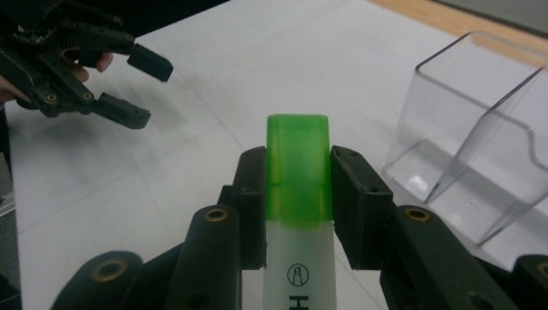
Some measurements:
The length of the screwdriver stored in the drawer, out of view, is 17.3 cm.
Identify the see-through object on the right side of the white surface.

It is a clear plastic holder with compartments.

10 cm — is the highlighter at (297, 213) closer than that to the camera? Yes or no?

Yes.

Measure how far point (336, 43) and the highlighter at (297, 213) are from each other.

33.2 cm.

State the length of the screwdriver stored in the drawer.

17.3 cm

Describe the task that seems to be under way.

A gripper is holding a green-capped marker, perhaps to put it in the clear plastic holder.

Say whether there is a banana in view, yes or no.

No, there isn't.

